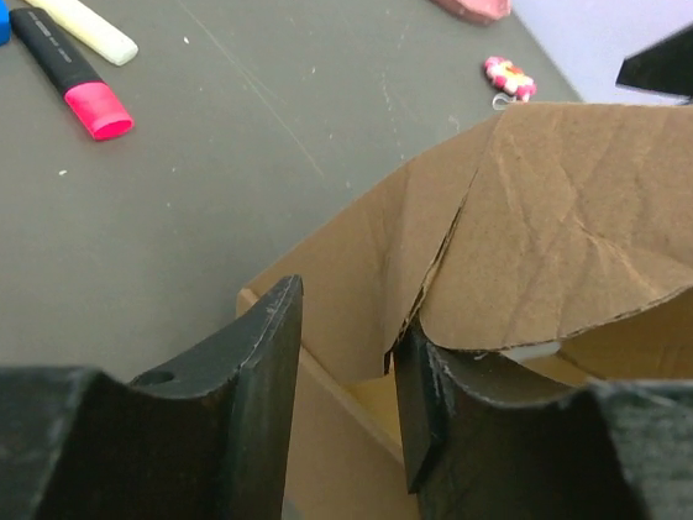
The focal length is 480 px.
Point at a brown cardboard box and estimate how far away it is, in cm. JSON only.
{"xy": [566, 224], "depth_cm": 9.4}
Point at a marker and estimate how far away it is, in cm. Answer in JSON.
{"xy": [89, 96], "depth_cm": 28.8}
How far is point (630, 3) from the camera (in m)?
0.688
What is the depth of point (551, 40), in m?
0.786
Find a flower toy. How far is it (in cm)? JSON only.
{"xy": [505, 75], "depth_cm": 58.1}
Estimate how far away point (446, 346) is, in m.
0.092
